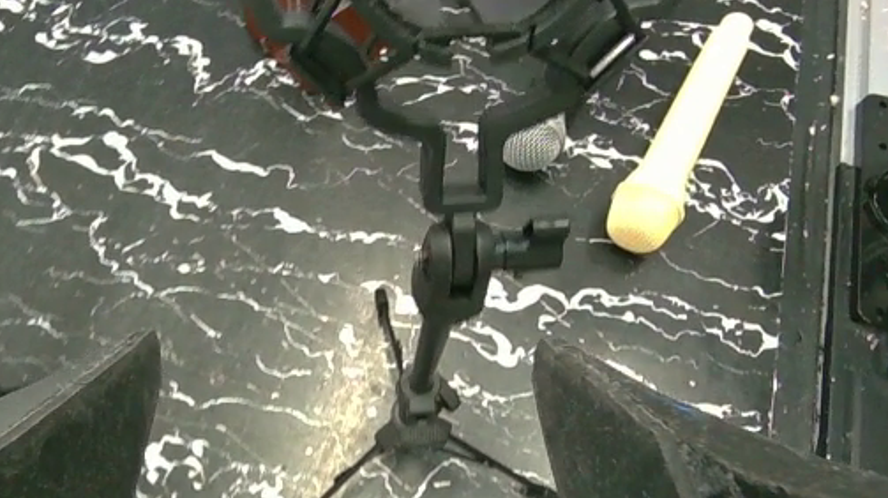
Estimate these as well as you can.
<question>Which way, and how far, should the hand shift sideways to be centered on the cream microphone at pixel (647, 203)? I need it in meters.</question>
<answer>right 0.202</answer>
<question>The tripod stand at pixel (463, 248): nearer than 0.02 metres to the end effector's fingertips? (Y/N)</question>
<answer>N</answer>
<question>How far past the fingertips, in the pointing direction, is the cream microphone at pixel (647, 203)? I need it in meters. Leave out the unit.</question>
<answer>0.255</answer>
